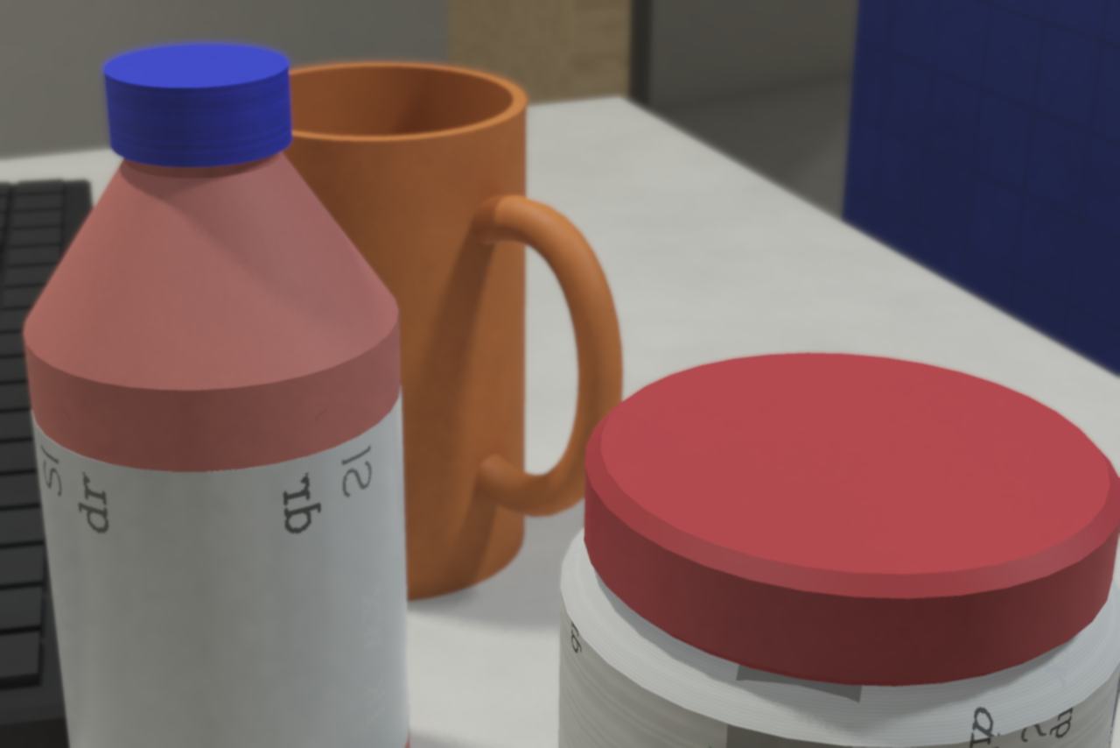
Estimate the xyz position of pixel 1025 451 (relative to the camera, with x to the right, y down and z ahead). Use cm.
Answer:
(6.0, 1.0, 23.5)

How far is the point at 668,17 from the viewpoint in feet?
13.12

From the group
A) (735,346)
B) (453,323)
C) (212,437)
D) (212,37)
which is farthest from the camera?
(212,37)

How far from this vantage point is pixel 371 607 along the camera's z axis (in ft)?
1.05

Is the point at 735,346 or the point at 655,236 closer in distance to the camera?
the point at 735,346

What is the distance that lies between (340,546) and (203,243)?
0.06 m

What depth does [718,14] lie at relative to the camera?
4083mm

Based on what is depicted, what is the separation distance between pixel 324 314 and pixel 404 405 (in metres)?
0.11

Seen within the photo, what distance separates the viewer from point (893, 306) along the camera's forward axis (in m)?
0.60

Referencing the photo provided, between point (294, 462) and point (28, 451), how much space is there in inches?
7.24

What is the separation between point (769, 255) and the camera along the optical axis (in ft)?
2.13

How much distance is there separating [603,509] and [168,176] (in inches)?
4.25

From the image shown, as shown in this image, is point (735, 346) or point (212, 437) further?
point (735, 346)

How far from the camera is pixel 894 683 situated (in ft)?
0.69

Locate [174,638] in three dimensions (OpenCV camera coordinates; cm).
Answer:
(-6.5, 4.4, 30.5)

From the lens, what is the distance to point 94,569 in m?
0.31

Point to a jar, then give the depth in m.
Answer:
(840, 565), 0.207 m

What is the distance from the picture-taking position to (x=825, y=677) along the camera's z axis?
0.21 m
